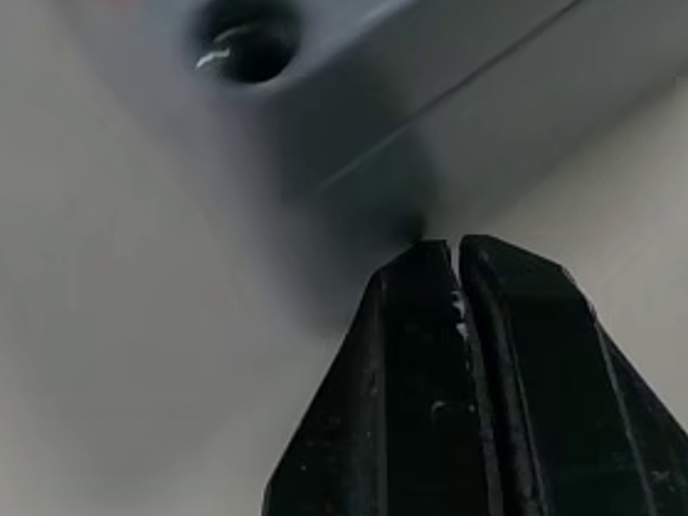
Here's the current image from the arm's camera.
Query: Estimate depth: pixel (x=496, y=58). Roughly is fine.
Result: I'd say 3 inches.
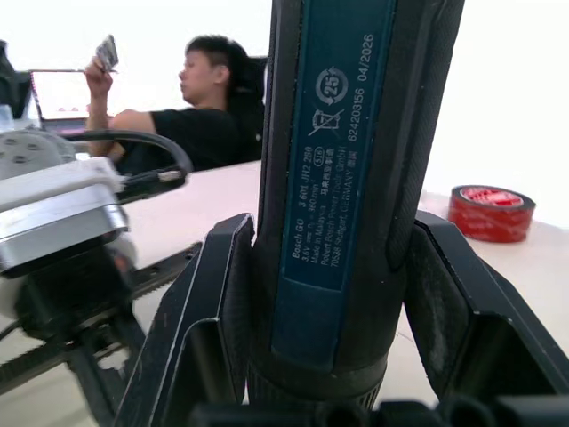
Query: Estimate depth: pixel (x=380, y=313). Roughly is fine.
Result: I'd say 3 inches.
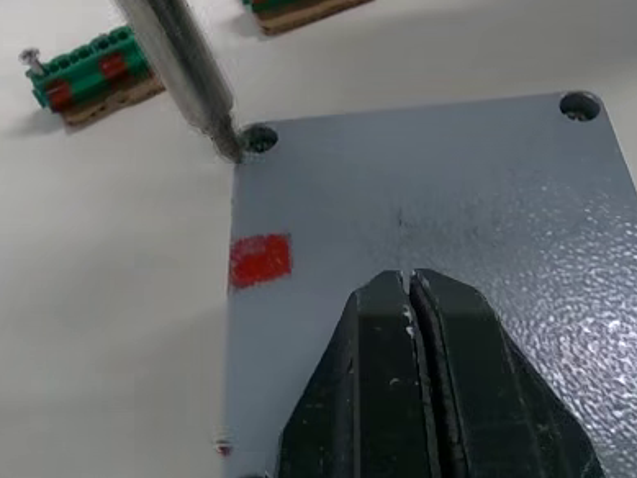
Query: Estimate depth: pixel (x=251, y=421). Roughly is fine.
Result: I'd say 4 inches.
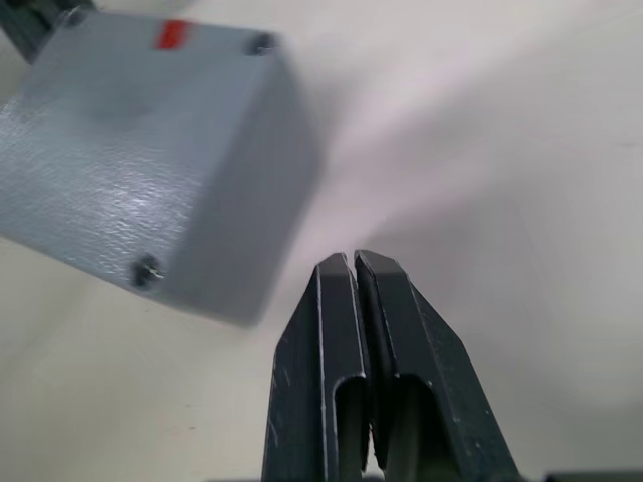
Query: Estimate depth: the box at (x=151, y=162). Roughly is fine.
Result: I'd say 4 inches.
